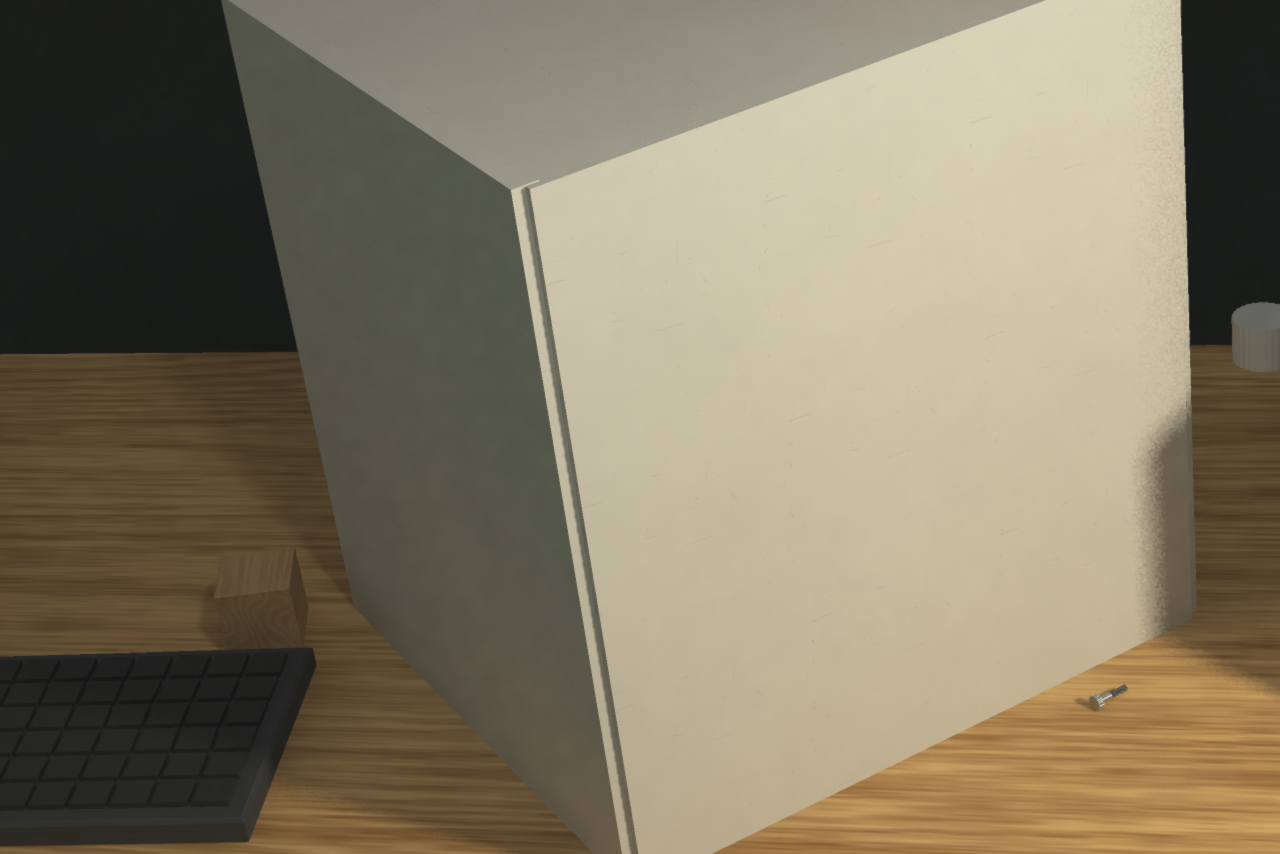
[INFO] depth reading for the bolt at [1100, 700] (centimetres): 118.3
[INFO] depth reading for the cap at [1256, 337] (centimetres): 140.7
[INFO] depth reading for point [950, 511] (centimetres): 113.1
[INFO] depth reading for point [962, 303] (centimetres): 108.9
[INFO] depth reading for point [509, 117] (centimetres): 101.8
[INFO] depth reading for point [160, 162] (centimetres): 183.9
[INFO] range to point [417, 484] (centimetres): 117.5
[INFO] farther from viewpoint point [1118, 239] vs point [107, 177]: point [107, 177]
